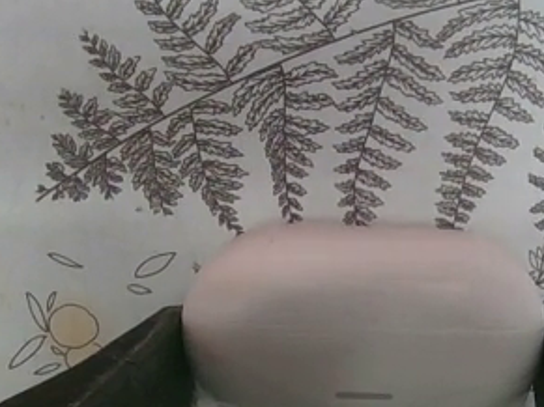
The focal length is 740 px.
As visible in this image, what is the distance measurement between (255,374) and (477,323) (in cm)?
4.0

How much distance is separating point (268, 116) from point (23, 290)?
62 millimetres

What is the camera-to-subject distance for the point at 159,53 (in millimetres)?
145

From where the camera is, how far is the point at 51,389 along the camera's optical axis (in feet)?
0.345

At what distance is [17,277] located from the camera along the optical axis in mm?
156

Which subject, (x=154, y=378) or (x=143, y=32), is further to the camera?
(x=143, y=32)

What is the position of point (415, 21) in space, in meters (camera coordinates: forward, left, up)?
(0.139, -0.028, 0.035)

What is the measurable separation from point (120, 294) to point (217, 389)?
3.3 centimetres

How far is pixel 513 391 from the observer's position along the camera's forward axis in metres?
0.125

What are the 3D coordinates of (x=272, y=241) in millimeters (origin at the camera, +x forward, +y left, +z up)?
(135, 0, -7)

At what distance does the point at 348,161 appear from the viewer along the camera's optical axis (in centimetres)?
14.5

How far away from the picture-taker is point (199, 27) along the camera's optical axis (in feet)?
0.471

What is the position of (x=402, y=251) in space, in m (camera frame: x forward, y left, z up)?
(0.129, -0.023, -0.009)

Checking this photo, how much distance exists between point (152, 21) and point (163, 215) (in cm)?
3.7

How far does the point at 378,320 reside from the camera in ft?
0.405

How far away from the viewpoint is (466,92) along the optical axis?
5.54 inches

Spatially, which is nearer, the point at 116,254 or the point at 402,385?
the point at 402,385

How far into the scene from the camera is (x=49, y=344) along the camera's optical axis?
0.158 metres

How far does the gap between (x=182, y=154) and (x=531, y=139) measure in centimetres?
6.9

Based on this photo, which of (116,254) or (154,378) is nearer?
(154,378)
